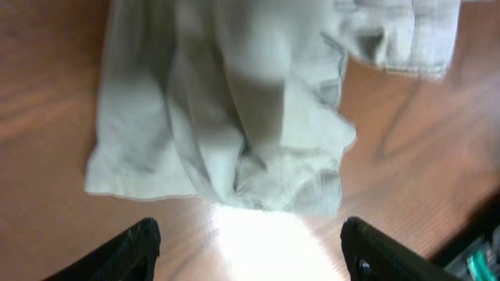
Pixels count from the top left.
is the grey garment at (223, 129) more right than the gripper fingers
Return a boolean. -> false
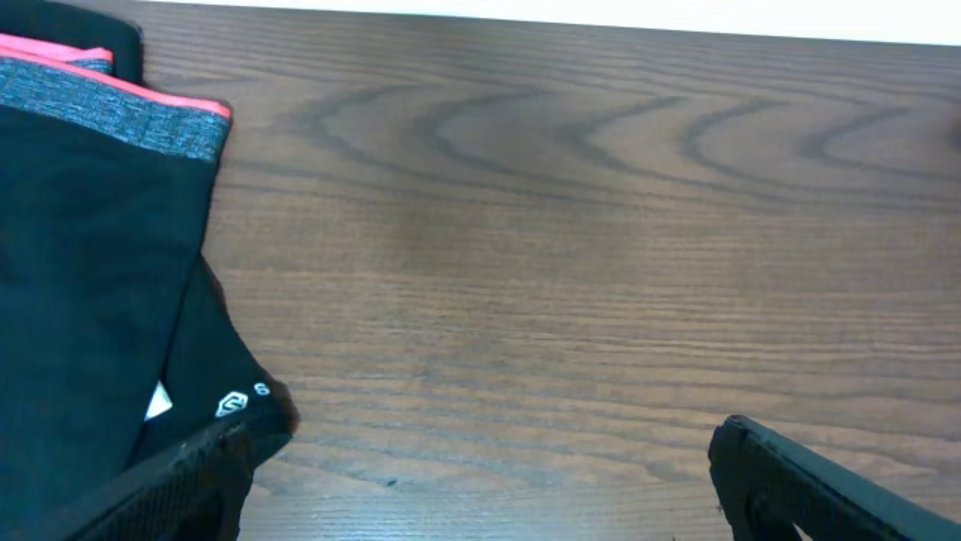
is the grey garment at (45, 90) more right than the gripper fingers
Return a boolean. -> false
